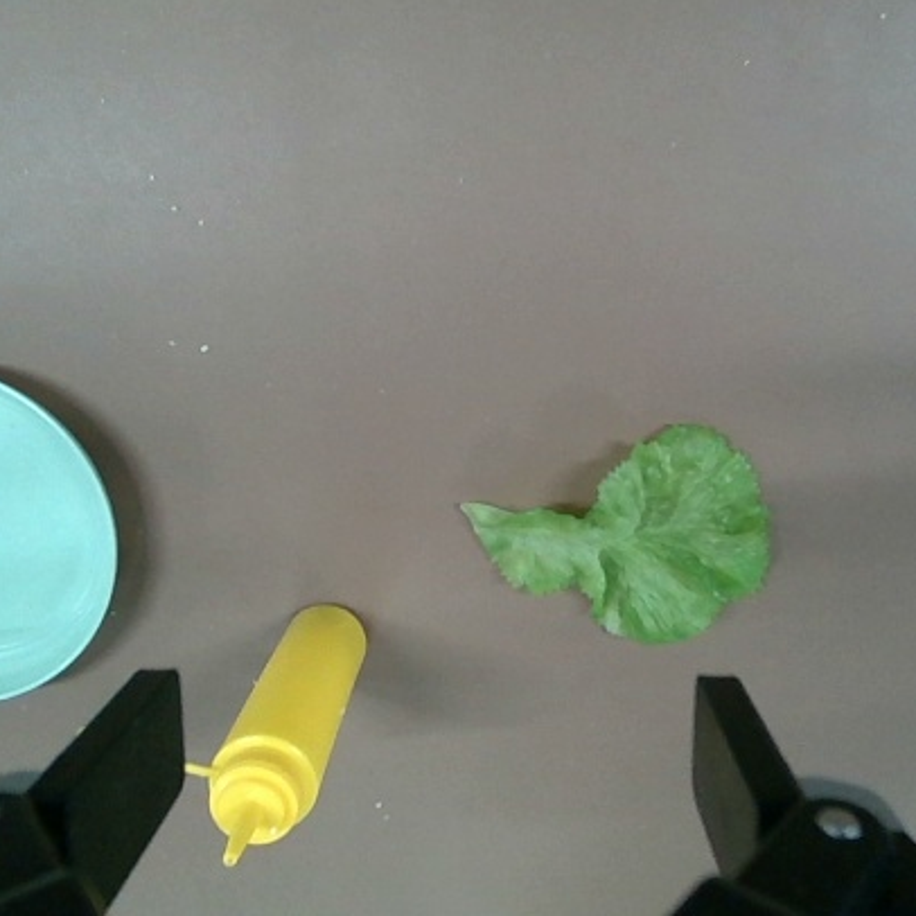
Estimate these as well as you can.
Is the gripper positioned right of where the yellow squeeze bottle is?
Yes

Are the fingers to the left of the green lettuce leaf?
Yes

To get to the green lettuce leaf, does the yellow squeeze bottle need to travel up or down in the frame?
Up

